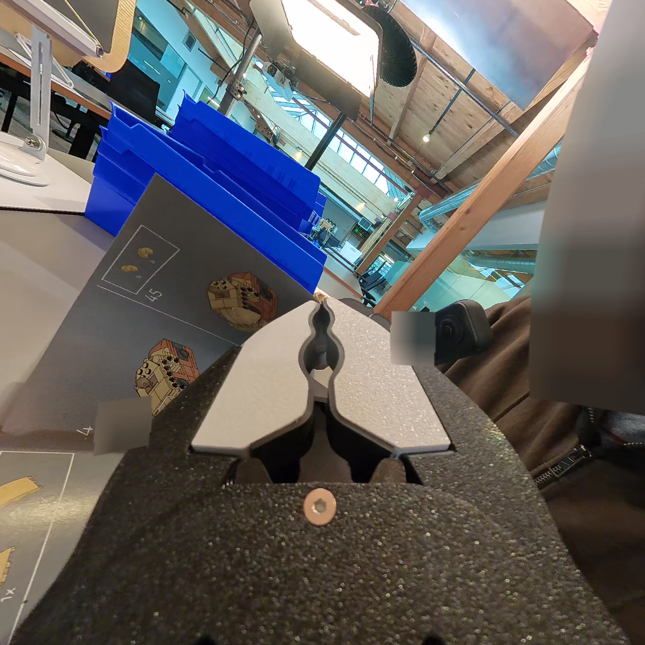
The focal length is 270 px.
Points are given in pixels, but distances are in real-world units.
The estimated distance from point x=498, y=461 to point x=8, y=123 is 3116 mm.
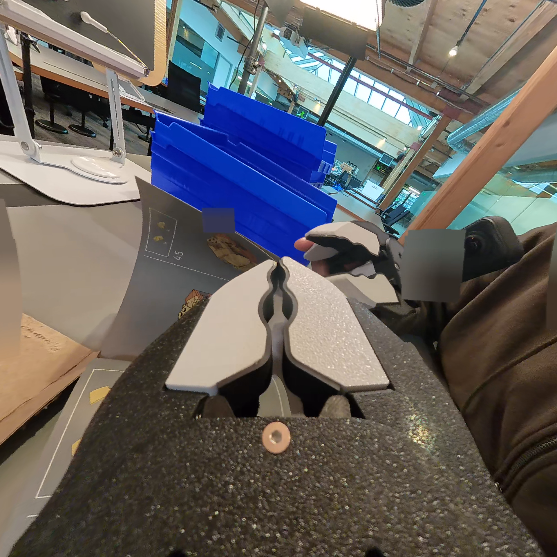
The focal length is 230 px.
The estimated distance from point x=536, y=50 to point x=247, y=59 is 4952 mm.
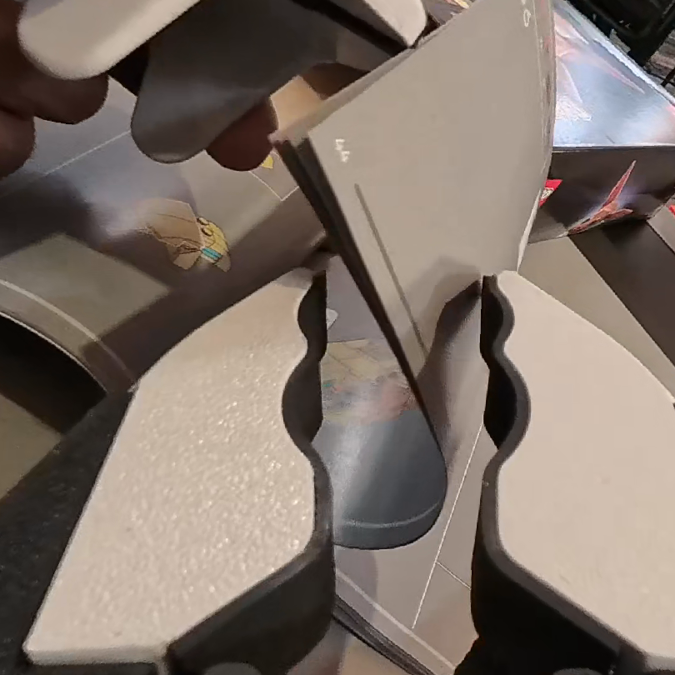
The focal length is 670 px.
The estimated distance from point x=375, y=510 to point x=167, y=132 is 120 mm.
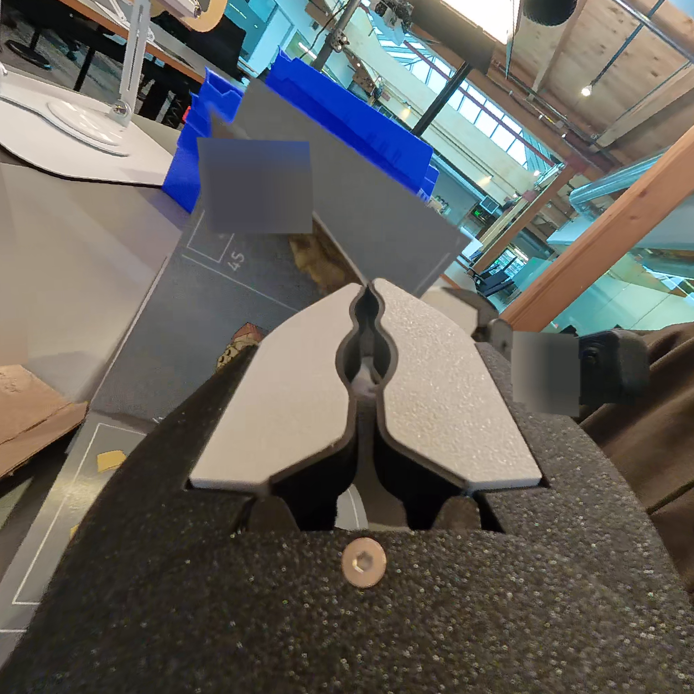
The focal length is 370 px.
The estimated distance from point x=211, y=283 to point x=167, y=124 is 2369 mm.
